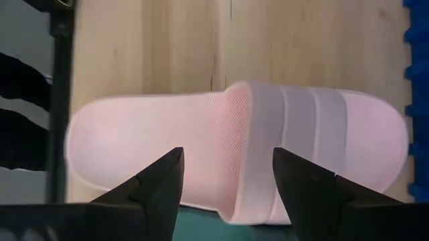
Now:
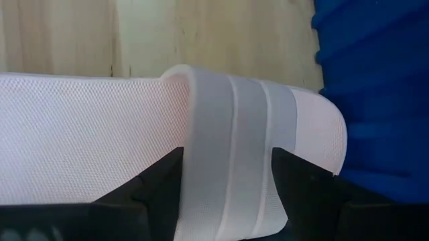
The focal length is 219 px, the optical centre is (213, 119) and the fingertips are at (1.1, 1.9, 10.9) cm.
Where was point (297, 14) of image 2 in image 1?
[388, 28]
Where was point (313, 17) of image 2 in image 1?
[407, 31]
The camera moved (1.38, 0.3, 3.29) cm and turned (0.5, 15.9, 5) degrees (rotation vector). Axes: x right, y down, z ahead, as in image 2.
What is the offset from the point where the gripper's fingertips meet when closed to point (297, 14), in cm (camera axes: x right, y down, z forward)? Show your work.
Match in image 1: (388, 28)
Lens distortion: small
Without the rotation = (388, 28) rotated by (-0.5, -15.9, -5) degrees = (298, 33)
Parallax in y = 33 - 14 = 19 px
Pixels from centre = 33 - 119 = -86 px
Depth = (focal length × move down - pixels from centre × move ahead) / parallax = (219 × 0.3 - (-86) × 3.29) / 19 = (65.7 - (-282.94)) / 19 = 348.64 / 19 = 18.3 cm
Right of the camera ≈ 7.2 cm
Down from the camera ≈ -8.9 cm
Offset = (right, down, depth) - fingertips = (7.2, -8.9, 18.3) - (1.1, 1.9, 10.9) = (6.1, -10.8, 7.4) cm
Between the fingers? no
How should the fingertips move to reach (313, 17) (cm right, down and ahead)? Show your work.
Match in image 1: (407, 31)
Lens distortion: small
Without the rotation = (407, 31) rotated by (-0.5, -15.9, -5) degrees = (311, 36)
Parallax in y = 36 - 17 = 19 px
Pixels from centre = 36 - 119 = -83 px
Depth = (focal length × move down - pixels from centre × move ahead) / parallax = (219 × 0.3 - (-83) × 3.29) / 19 = (65.7 - (-273.07)) / 19 = 338.77 / 19 = 17.8 cm
Right of the camera = (x - centre x) × depth / focal length = (313 - 213) × 17.8 / 219 = 8.1 cm
Down from the camera = (y - centre y) × depth / focal length = (17 - 119) × 17.8 / 219 = -8.3 cm
Offset = (right, down, depth) - fingertips = (8.1, -8.3, 17.8) - (1.1, 1.9, 10.9) = (7.0, -10.2, 6.9) cm
Between the fingers? no
